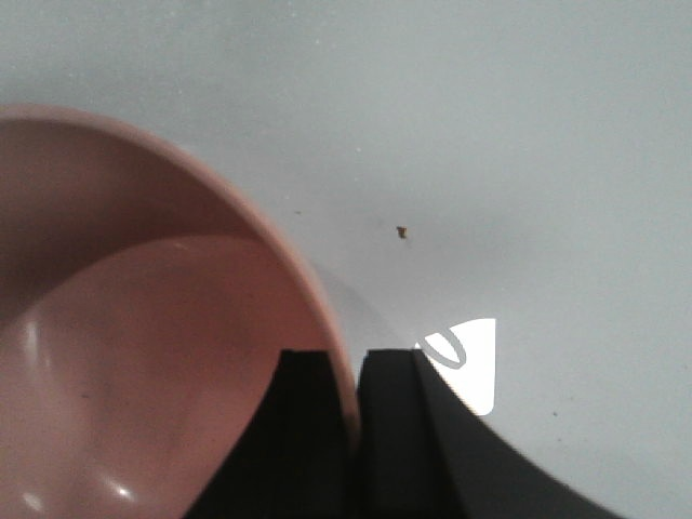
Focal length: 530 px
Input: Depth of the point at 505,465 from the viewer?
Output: 7.3 cm.
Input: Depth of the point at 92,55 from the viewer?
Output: 15.6 cm.
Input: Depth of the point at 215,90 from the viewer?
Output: 15.9 cm.
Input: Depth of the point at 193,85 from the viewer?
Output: 15.9 cm.
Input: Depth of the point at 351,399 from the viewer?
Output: 9.6 cm.
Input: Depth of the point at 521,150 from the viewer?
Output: 16.4 cm.
